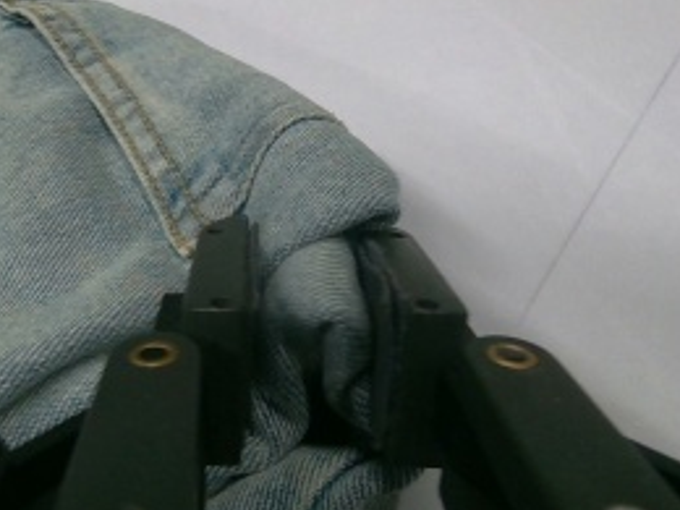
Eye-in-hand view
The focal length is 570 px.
Depth check: is pixel column 631, row 215 in front of pixel column 19, row 393 from the camera's point of view? (Y/N)
Answer:
N
What's the depth of pixel column 194, row 213 in this frame (cm)?
Answer:
10.6cm
Which one's nearer, pixel column 634, row 262 or pixel column 270, row 40?
Answer:
pixel column 634, row 262
Give me the direct distance from pixel column 194, row 213 to pixel column 19, row 393. Give it in cm.
Answer:
4.4cm
Estimate how far from the lens pixel column 482, row 221 is. Give it in cm.
Answer:
12.9cm
Depth to pixel column 508, row 205, please. Give it in cm.
Answer:
13.0cm
